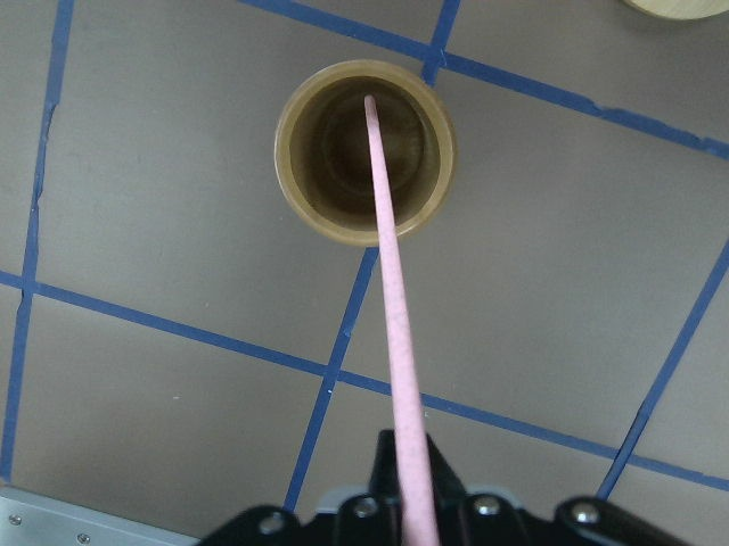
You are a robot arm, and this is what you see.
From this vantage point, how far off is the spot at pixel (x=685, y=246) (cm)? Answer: Approx. 37.1 cm.
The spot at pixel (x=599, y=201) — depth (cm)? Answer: Approx. 36.5 cm.
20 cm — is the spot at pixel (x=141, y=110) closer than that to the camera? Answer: No.
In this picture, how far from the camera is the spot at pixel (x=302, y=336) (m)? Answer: Approx. 0.402 m.
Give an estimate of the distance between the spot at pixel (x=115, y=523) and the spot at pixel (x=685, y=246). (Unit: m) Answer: Approx. 0.502 m.
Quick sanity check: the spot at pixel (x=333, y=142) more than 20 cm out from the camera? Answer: Yes.
